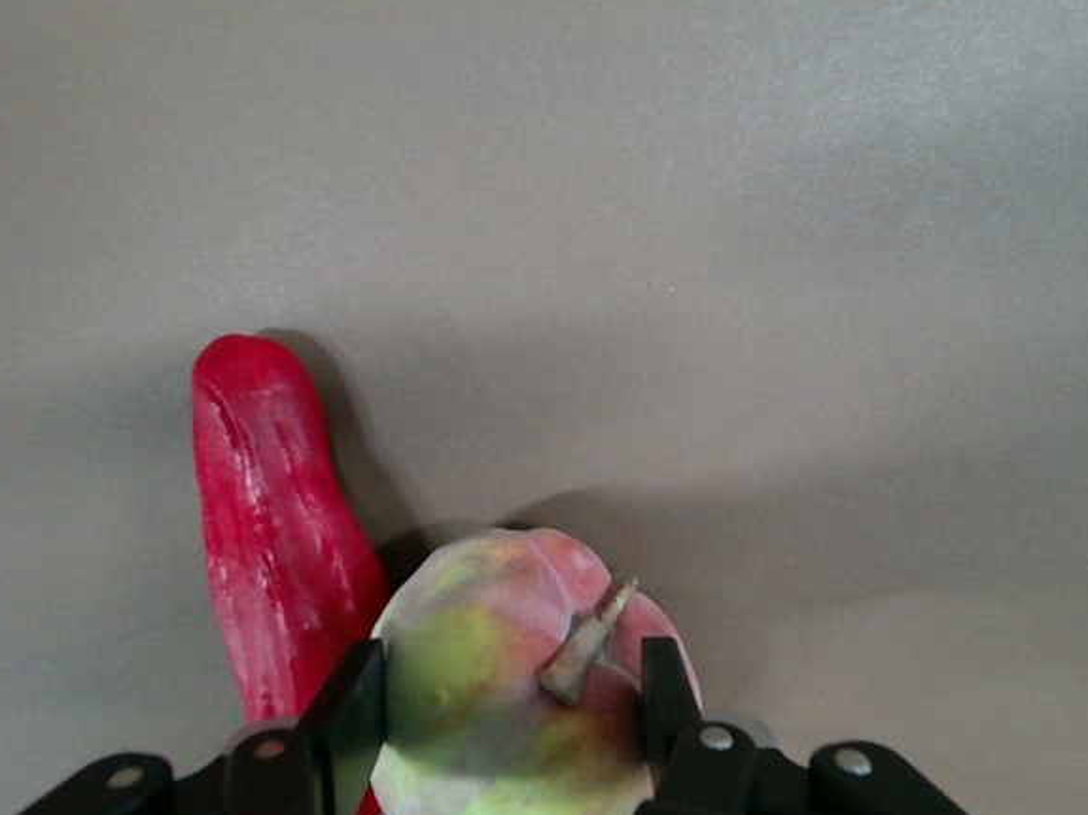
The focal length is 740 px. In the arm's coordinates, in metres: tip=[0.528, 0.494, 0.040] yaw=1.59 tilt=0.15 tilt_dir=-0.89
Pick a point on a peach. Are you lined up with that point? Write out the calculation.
Peach: pixel (491, 766)
Where the gripper would land: (512, 672)
Offset right in the picture ~ 0.002 m
Offset up in the picture ~ 0.002 m
Picture right, in the arm's axes = (cos(yaw), sin(yaw)) = (cos(1.59), sin(1.59)) = (-0.019, 1.000)
Picture up, in the arm's axes = (-sin(yaw), cos(yaw)) = (-1.000, -0.019)
Move = offset right * picture right + offset up * picture up = 0.002 * (-0.019, 1.000) + 0.002 * (-1.000, -0.019) = (-0.002, 0.002) m
Target = tip + move = (0.528, 0.494) + (-0.002, 0.002) = (0.526, 0.496) m
Length of the move = sqrt((-0.002)**2 + 0.002**2) = 0.003 m
Lined up (within 0.02 m)? 0.003 < 0.02, so yes
